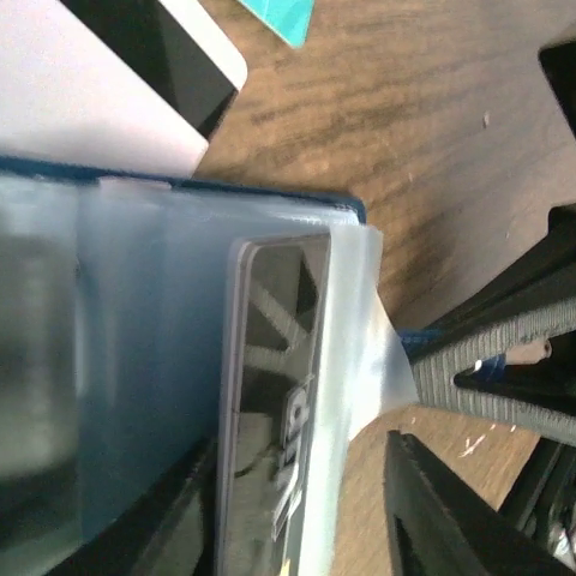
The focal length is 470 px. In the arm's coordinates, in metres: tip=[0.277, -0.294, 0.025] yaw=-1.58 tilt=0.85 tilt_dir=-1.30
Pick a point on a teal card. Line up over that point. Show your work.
Teal card: at (285, 21)
Spot straight below the gripper: (303, 461)
Offset right in the picture ≈ 0.012 m (as if seen from straight overhead; perspective puts the point's pixel left of the landing spot)
Offset up in the picture ≈ 0.087 m
Picture right, in the arm's axes = (cos(yaw), sin(yaw)) = (cos(-1.58), sin(-1.58)) = (-0.009, -1.000)
Picture up, in the arm's axes = (-sin(yaw), cos(yaw)) = (1.000, -0.009)
Move = offset right × picture right + offset up × picture up = 0.012 × (-0.009, -1.000) + 0.087 × (1.000, -0.009) = (0.087, -0.013) m
Target = tip + move = (0.277, -0.294) + (0.087, -0.013) = (0.364, -0.307) m
Distance to move = √(0.087² + (-0.013)²) = 0.088 m
Lined up already (within 0.02 m)? 0.088 ≥ 0.02, so no
